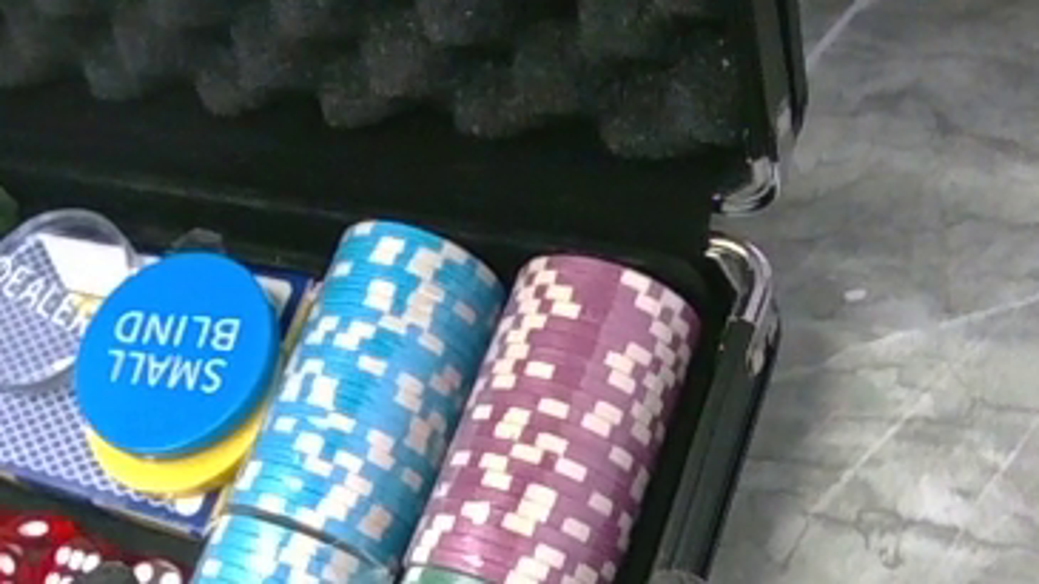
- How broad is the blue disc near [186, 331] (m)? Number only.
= 0.048
